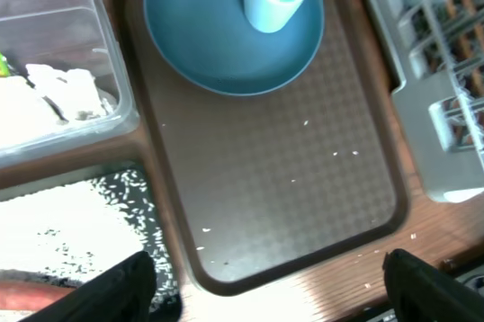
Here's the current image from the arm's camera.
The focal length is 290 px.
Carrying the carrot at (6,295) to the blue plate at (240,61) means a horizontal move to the right in the frame.
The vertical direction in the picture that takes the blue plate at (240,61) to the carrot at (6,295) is down.
